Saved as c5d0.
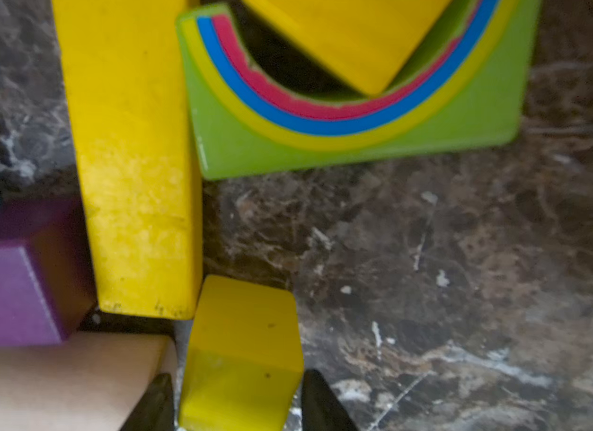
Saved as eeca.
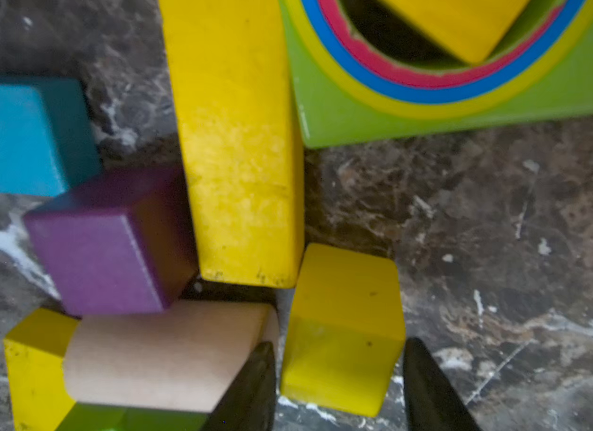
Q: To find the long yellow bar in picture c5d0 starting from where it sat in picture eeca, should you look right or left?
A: left
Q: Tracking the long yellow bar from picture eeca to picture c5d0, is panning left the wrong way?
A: no
